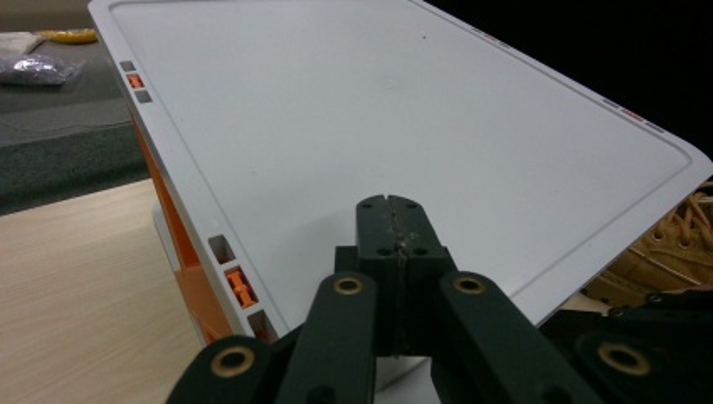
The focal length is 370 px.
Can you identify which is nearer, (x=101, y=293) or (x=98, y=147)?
(x=101, y=293)

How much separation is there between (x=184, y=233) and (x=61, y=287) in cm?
17.0

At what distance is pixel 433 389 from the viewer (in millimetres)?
77

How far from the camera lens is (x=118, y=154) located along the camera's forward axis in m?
1.242

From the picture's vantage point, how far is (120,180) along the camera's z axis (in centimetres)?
116.0

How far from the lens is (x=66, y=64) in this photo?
4.972ft

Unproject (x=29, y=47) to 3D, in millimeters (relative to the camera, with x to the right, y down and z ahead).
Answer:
(-1374, -650, 1527)

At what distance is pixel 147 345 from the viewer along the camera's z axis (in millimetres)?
239

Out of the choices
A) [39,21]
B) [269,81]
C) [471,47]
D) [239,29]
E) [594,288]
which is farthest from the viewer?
[39,21]

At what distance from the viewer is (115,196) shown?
1.049 feet

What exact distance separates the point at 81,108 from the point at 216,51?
61.44 inches

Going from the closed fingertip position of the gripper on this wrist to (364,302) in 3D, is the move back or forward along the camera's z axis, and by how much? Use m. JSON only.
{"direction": "back", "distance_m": 0.049}

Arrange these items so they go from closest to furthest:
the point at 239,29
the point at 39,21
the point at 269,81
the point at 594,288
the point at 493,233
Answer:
1. the point at 493,233
2. the point at 269,81
3. the point at 239,29
4. the point at 594,288
5. the point at 39,21

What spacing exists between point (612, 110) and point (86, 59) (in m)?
2.037

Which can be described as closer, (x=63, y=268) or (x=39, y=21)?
(x=63, y=268)

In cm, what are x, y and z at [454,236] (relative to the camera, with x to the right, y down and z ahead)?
(3.0, 1.0, 11.1)

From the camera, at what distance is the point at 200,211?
0.347 feet

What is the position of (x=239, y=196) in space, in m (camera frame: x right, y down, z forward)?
(-0.039, -0.002, 0.121)

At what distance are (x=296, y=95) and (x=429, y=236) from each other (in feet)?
0.373

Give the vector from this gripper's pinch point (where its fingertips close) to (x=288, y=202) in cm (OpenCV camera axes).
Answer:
(-3.2, -0.7, 0.8)

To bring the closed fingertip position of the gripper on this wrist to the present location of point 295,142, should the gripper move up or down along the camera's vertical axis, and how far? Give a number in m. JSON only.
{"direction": "up", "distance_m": 0.030}

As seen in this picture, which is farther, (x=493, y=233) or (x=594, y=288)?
(x=594, y=288)

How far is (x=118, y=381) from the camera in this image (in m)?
0.222

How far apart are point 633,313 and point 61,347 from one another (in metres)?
0.354

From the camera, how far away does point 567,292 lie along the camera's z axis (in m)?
0.098

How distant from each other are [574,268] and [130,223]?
0.320 metres

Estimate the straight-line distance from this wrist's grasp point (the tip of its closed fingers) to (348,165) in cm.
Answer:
3.2
